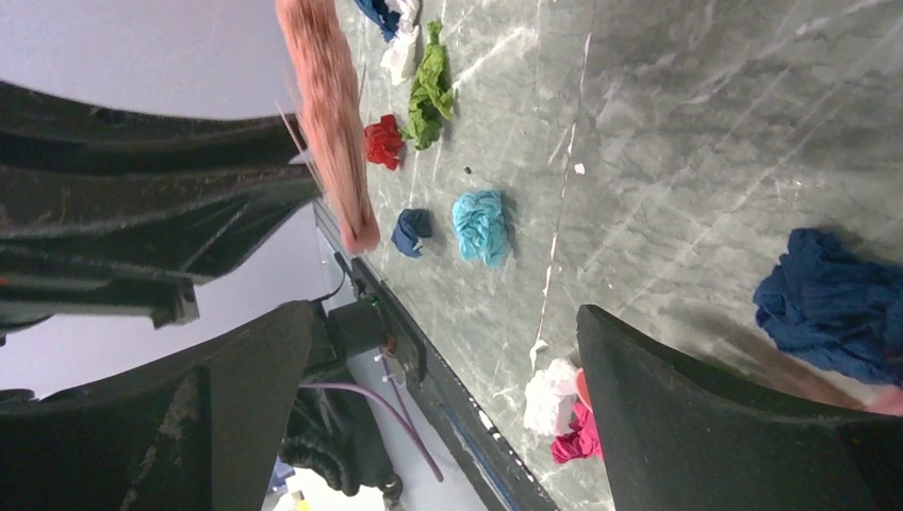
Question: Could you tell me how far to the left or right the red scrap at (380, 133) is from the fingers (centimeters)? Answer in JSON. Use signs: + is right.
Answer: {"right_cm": -6.3}

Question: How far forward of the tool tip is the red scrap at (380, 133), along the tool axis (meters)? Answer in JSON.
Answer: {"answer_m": 0.250}

